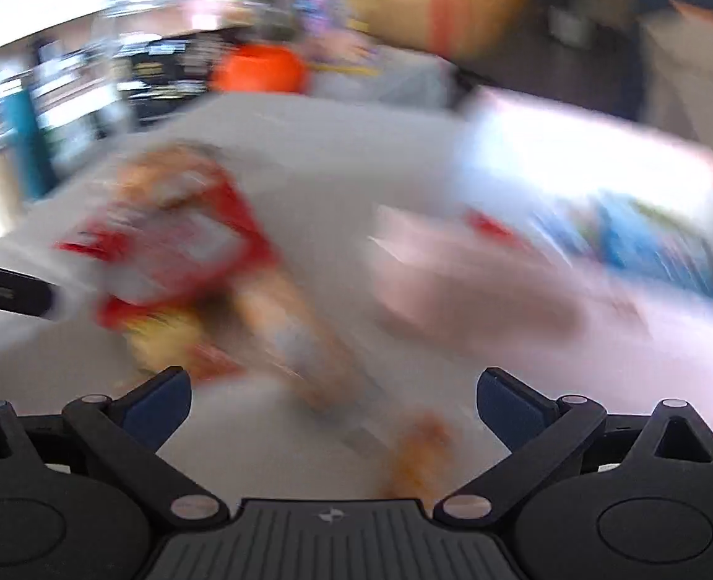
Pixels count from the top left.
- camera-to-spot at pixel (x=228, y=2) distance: 68.3 cm
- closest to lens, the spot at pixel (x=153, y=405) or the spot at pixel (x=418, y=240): the spot at pixel (x=153, y=405)
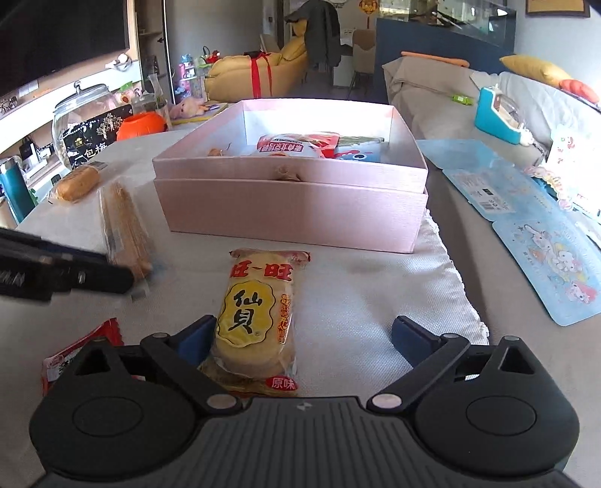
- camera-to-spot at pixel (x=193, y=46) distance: 249.1 cm
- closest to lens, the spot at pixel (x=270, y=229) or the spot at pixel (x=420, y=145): the spot at pixel (x=270, y=229)
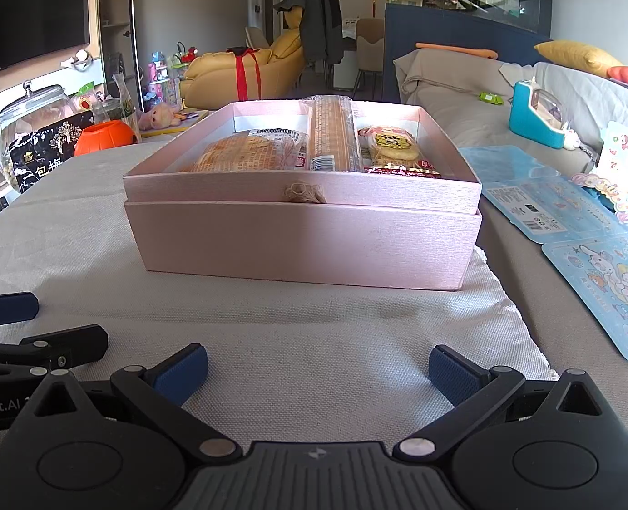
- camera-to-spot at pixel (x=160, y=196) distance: 16.9 cm
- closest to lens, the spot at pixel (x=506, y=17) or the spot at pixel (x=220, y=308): the spot at pixel (x=220, y=308)
